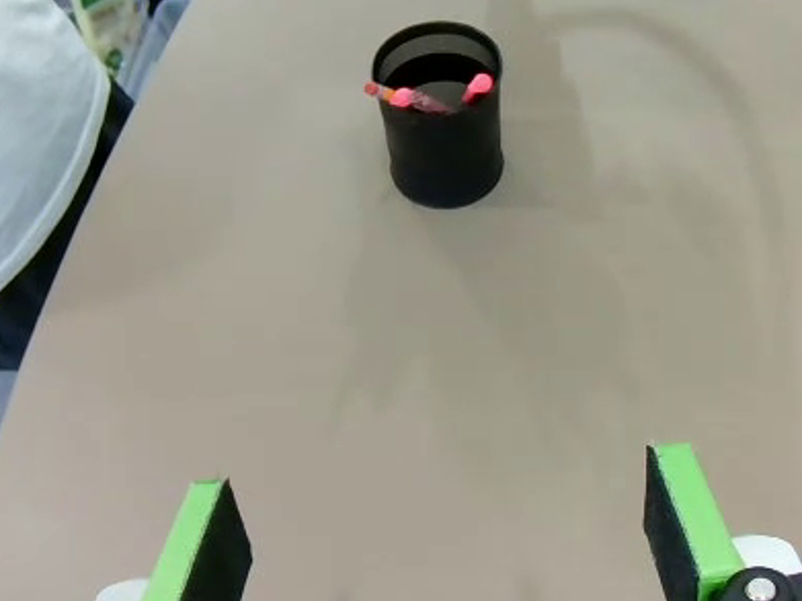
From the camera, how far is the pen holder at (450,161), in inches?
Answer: 18.6 in
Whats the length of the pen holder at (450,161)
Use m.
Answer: 0.124 m
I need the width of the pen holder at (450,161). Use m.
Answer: 0.073 m
